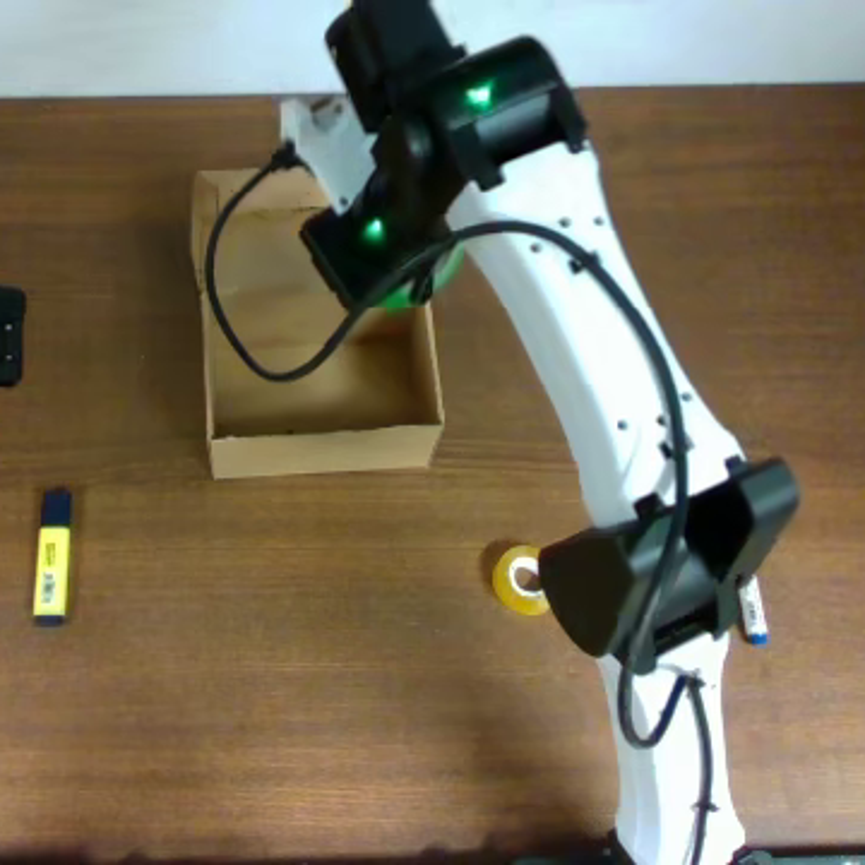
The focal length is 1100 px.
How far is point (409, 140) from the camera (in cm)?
53.5
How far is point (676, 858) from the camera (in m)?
0.656
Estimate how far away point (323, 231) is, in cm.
69.4
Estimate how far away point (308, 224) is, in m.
0.693
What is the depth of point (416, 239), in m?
0.650
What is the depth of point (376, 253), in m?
0.682
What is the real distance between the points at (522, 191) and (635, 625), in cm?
21.9
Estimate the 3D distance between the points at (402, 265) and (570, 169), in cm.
17.7
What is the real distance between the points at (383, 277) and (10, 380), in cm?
25.6
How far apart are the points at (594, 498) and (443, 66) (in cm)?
24.7
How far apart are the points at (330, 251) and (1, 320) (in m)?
0.220
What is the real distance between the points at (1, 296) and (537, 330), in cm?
35.8
